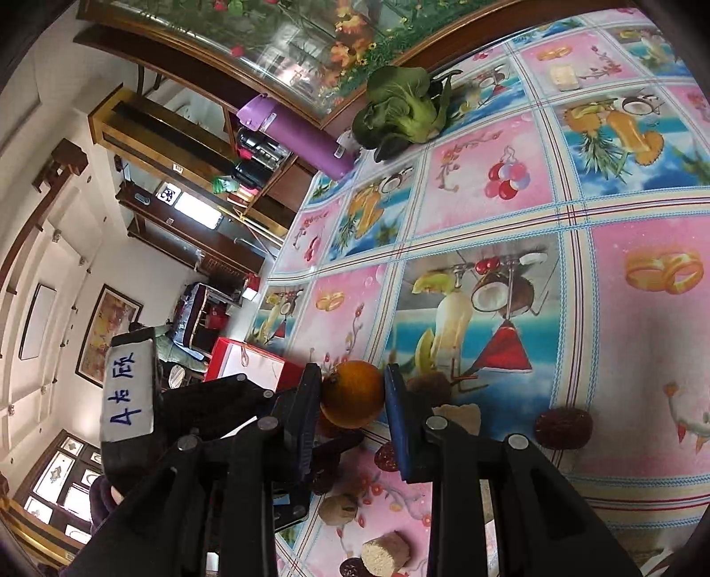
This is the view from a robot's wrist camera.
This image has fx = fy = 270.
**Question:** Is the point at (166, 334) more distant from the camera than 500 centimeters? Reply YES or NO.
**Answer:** NO

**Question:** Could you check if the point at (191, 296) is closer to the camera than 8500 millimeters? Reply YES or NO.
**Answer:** YES

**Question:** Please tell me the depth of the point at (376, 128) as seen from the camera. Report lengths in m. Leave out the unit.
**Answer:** 0.267

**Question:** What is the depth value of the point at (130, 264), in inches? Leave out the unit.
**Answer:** 149.3

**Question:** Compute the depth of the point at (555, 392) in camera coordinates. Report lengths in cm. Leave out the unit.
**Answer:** 9.6

